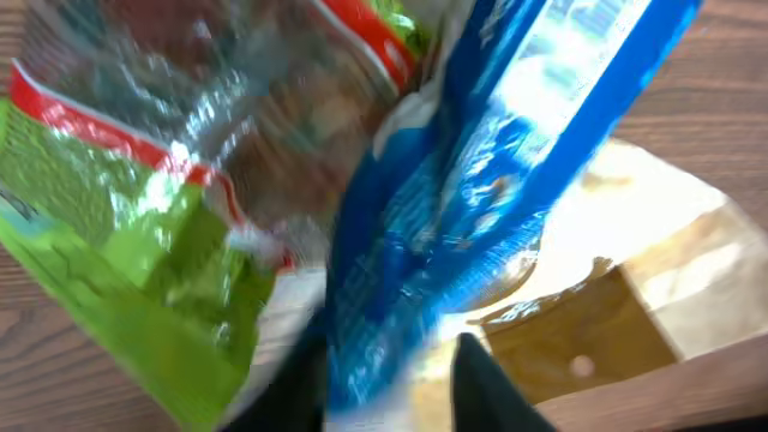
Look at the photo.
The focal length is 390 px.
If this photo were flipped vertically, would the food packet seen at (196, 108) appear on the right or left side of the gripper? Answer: left
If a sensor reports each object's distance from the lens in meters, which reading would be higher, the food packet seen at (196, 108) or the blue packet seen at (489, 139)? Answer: the food packet
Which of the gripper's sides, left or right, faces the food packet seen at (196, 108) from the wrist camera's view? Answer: left
